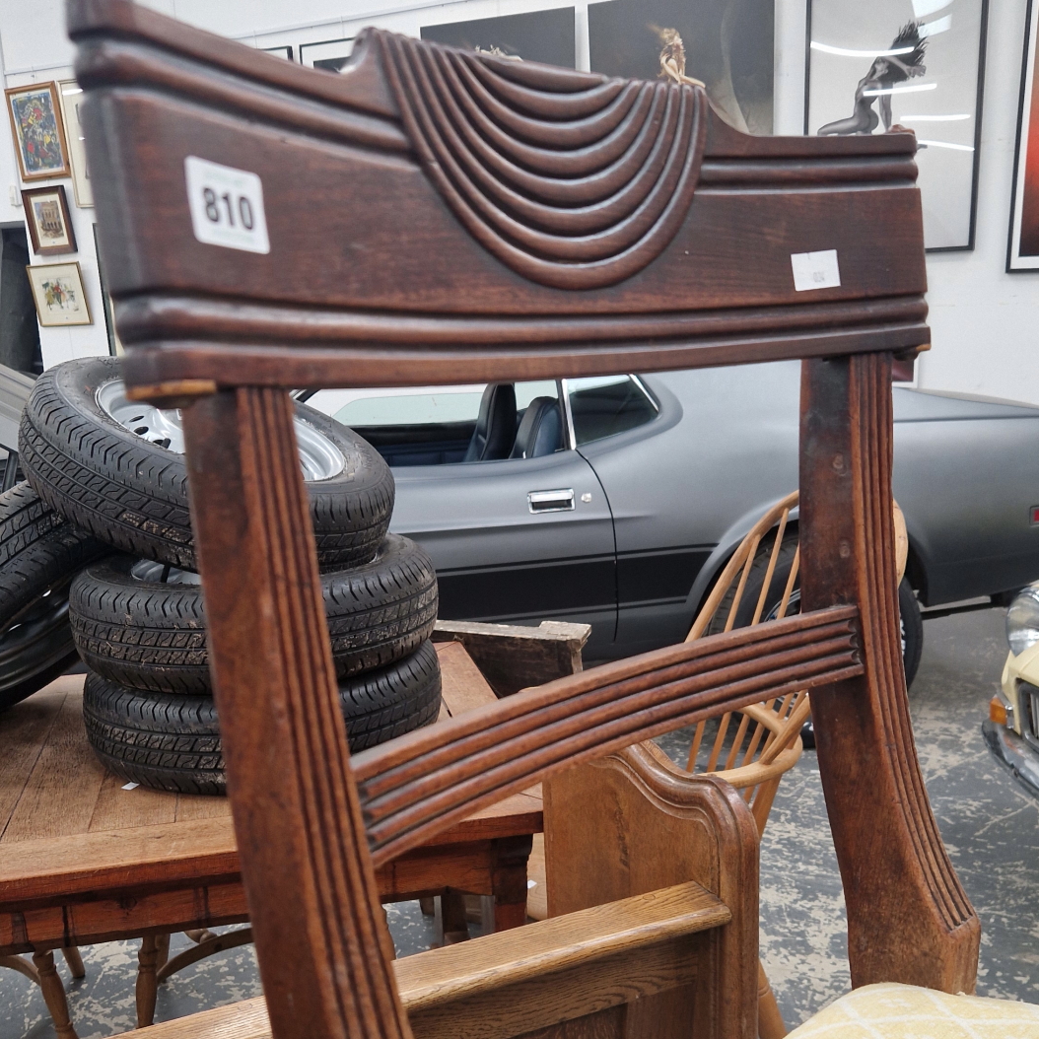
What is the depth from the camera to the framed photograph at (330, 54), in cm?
553.5
